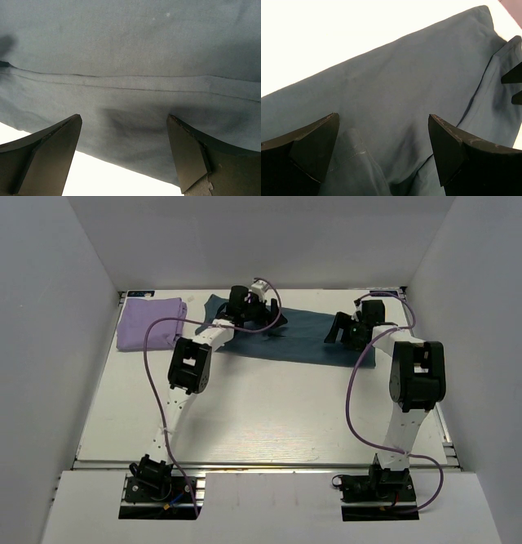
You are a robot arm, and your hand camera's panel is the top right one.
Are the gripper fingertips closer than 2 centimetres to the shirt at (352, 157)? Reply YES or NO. NO
